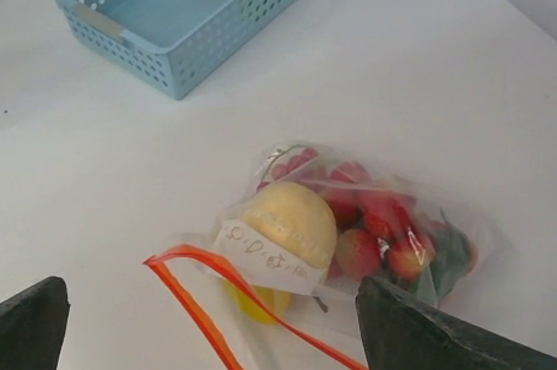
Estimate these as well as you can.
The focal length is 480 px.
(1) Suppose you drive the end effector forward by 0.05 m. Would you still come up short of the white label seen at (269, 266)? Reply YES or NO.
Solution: YES
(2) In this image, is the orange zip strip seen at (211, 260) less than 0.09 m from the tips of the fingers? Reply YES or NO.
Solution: NO
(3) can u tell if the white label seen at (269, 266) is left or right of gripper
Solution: Right.
